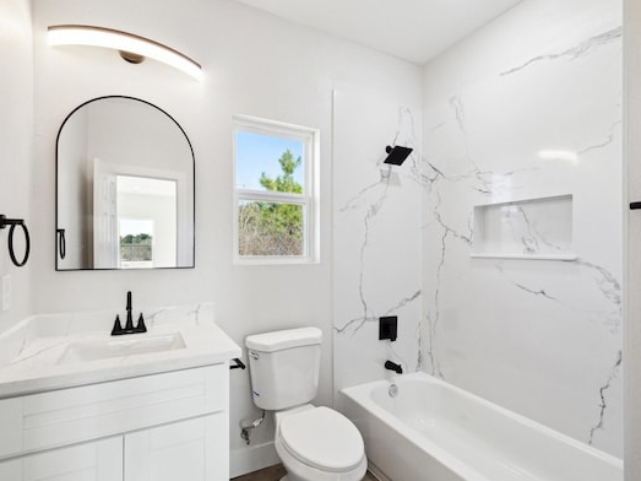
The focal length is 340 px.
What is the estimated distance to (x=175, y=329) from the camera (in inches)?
63.7

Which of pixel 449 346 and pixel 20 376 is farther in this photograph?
pixel 449 346

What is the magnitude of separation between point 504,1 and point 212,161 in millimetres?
1861

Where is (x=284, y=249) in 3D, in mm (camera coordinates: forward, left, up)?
(2142, 231, -62)

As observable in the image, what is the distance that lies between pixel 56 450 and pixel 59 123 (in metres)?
1.33

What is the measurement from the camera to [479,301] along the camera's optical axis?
212 cm

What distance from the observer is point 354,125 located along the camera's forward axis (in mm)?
2265

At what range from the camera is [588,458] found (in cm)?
156

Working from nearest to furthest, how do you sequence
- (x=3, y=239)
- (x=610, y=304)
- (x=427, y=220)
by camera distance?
(x=3, y=239), (x=610, y=304), (x=427, y=220)

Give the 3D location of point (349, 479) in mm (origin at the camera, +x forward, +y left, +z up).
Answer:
(1321, -115, -952)

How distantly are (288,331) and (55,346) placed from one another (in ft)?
3.55

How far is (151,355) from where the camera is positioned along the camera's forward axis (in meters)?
1.23

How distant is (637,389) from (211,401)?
1.29 m

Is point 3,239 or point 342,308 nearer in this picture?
point 3,239

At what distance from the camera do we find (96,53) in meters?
1.55

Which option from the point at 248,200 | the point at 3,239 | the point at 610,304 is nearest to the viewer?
the point at 3,239

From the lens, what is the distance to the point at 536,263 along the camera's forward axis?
1.83m

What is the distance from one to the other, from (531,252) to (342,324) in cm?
116

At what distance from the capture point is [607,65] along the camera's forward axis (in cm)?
157

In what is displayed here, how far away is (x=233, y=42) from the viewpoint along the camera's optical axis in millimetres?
1899

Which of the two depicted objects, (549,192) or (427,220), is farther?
(427,220)

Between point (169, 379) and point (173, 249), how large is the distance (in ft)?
2.33

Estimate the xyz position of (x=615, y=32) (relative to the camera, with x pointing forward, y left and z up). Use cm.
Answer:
(155, -129, 91)
